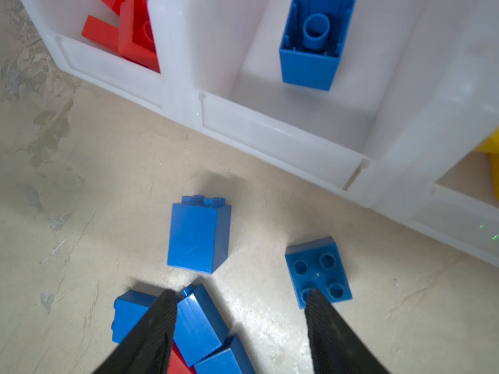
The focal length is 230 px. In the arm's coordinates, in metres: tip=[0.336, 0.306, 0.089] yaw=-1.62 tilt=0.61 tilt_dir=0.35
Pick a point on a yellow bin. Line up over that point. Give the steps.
Yellow bin: at (480, 227)
Going straight down, the gripper lands at: (266, 257)
Error right in the picture ≈ 0.104 m
Error up in the picture ≈ 0.029 m
Picture right, in the arm's axes = (cos(yaw), sin(yaw)) = (cos(-1.62), sin(-1.62)) = (-0.049, -0.999)
Picture up, in the arm's axes = (-sin(yaw), cos(yaw)) = (0.999, -0.049)
Move = error right · picture right + error up · picture up = 0.104 · (-0.049, -0.999) + 0.029 · (0.999, -0.049) = (0.024, -0.105) m
Target = tip + move = (0.336, 0.306) + (0.024, -0.105) = (0.360, 0.201) m
Length of the move = √(0.024² + (-0.105)²) = 0.108 m
Lined up before the move (within 0.02 m)? 0.108 ≥ 0.02, so no
